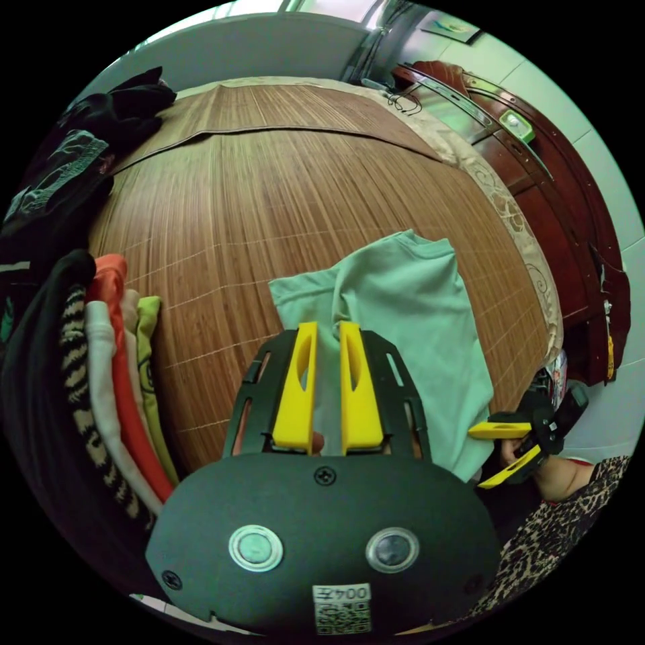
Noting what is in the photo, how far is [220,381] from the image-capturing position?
0.203 metres

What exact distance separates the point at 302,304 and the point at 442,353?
24.1cm

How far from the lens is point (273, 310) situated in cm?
23.8

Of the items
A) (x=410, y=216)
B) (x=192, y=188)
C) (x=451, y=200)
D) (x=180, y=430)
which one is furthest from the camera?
(x=451, y=200)

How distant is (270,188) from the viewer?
278mm

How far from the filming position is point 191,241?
0.224 metres

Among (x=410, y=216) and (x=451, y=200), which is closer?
(x=410, y=216)

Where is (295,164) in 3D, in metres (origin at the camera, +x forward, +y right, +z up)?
(0.306, -0.065, 0.345)

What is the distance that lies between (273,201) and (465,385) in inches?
18.73

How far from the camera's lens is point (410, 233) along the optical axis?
31.7cm

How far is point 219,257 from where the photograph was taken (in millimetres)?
232

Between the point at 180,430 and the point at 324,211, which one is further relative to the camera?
the point at 324,211

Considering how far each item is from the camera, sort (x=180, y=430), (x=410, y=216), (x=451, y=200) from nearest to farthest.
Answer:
(x=180, y=430), (x=410, y=216), (x=451, y=200)

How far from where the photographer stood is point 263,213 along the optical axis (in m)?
0.264

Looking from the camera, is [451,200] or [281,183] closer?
[281,183]

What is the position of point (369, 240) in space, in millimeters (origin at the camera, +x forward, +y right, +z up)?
(308, 76, 155)

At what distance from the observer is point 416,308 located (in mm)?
281

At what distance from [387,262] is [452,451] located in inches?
13.61

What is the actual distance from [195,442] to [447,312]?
0.440m

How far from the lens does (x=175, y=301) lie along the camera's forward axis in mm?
206

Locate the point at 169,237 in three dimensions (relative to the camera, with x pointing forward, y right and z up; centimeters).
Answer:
(21.5, -24.5, 14.3)

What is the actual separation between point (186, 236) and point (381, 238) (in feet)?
1.078

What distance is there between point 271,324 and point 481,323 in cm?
43.7
